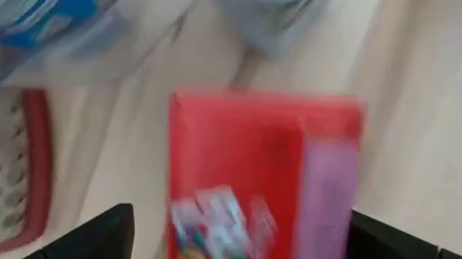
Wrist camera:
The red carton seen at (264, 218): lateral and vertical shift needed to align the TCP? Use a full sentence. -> To center the red carton seen at (264, 218) on the tool axis, the gripper moves 0.4 centimetres to the right and 1.7 centimetres up.
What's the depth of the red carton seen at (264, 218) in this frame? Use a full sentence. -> The camera sees the red carton seen at (264, 218) at a depth of 7.7 centimetres.
